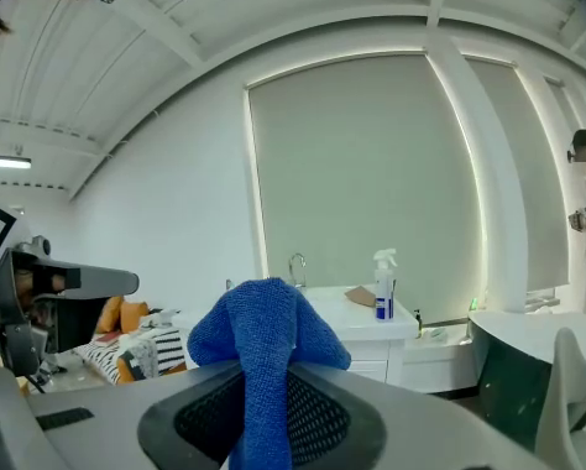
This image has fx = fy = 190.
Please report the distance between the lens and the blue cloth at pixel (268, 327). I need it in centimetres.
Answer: 8.4cm
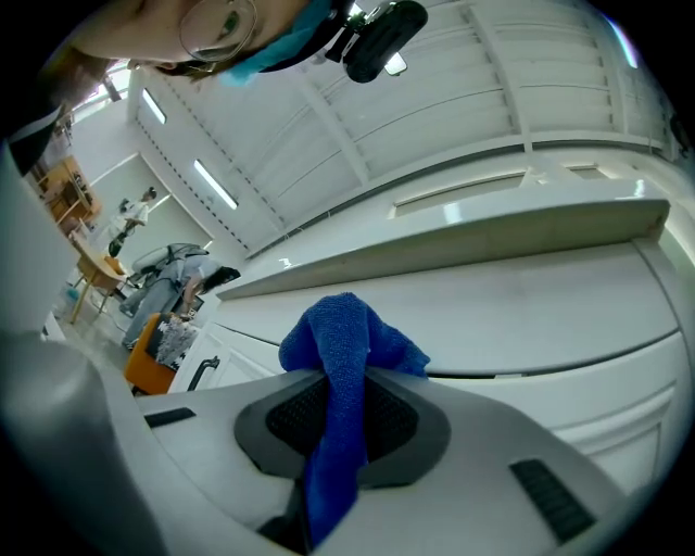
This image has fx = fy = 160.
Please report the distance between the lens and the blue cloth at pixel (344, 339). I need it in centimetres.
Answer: 9.3cm
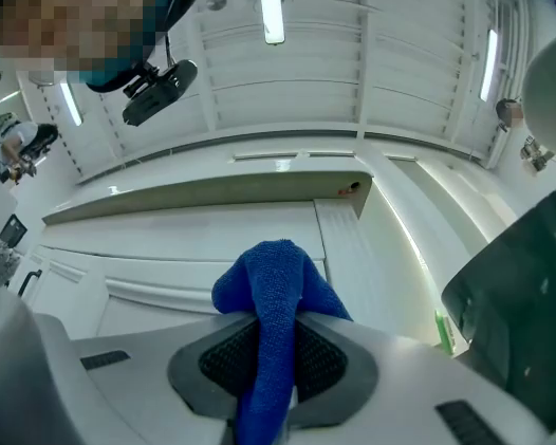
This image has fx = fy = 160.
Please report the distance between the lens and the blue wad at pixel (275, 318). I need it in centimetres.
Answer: 8.3cm
